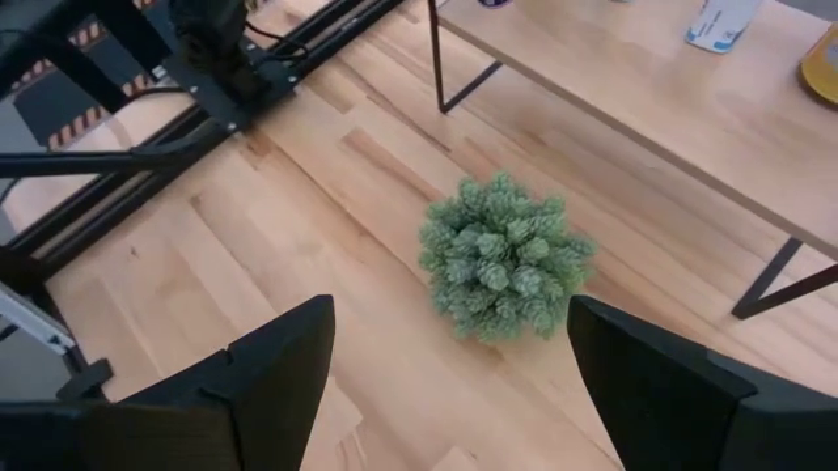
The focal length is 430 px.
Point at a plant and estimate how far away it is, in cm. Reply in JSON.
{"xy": [504, 259], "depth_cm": 34.2}
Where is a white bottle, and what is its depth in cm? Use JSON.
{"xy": [726, 32], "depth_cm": 34.7}
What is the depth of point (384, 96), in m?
0.59
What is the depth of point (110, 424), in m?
0.04
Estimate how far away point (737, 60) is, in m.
0.36
